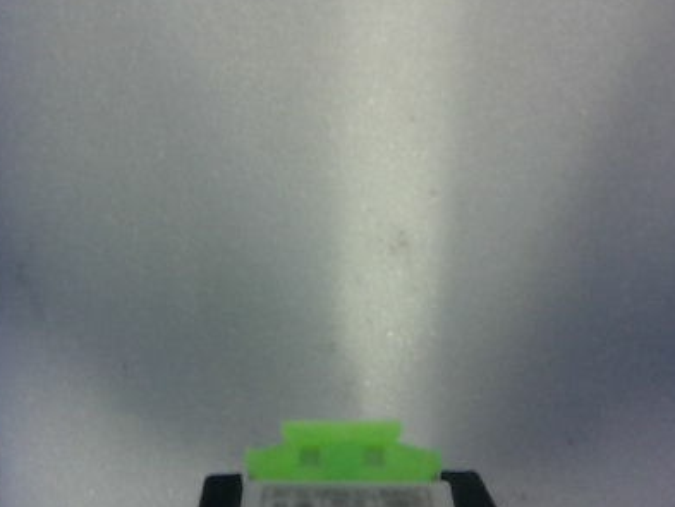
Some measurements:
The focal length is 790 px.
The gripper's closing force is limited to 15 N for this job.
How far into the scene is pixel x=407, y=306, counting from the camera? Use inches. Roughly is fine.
About 8 inches.
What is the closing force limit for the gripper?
The closing force limit is 15 N.
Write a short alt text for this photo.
A bright green piece and dark gripper parts sit at the bottom edge of the view, in front of a plain greyish surface.
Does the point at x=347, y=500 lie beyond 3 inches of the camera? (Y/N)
Y.
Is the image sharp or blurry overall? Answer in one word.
Blurry
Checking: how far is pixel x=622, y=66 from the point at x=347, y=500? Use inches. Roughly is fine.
About 5 inches.
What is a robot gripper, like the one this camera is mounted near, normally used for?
It is normally used for grasping, holding and moving objects.
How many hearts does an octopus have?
An octopus has three hearts.
